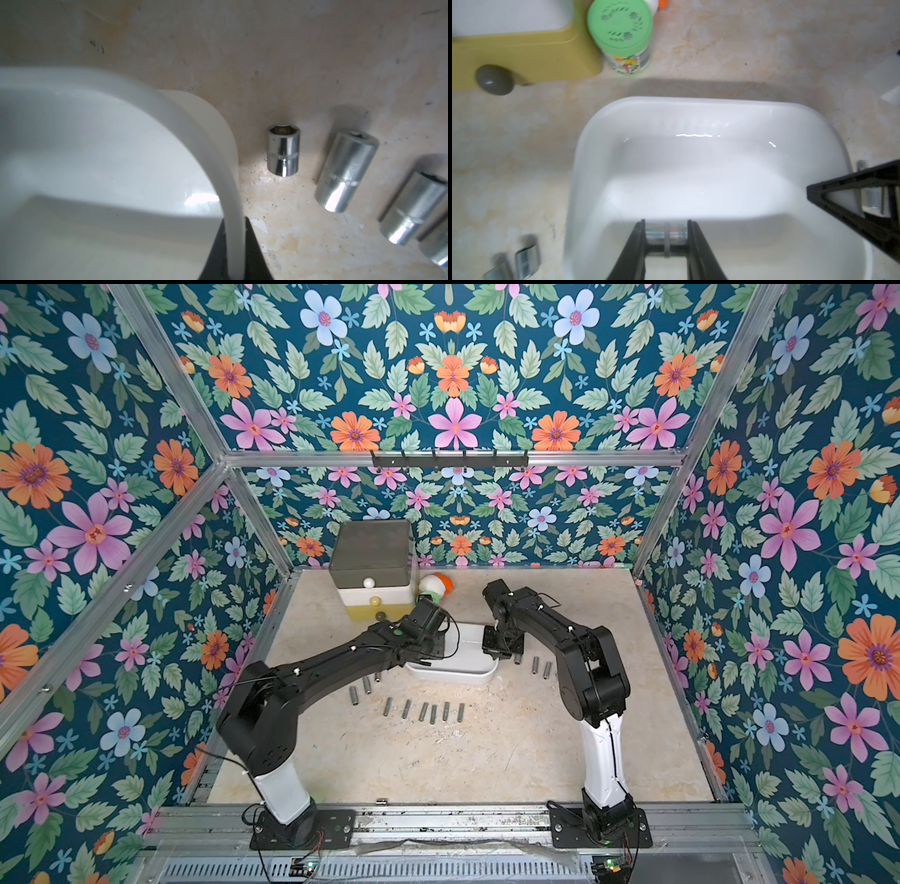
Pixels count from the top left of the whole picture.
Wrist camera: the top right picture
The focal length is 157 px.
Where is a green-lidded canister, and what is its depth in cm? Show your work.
Pixel: (620, 31)
Endpoints: (592, 37), (651, 37)
Apparent span = 651 - 592 = 59 px
Real span ~ 6.0 cm
Depth = focal length * real span / apparent span = 157 * 6.0 / 59 = 16.0 cm
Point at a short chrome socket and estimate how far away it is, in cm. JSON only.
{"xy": [657, 236], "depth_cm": 7.6}
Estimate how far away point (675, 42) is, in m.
0.225
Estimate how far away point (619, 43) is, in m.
0.163
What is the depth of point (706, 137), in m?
0.204
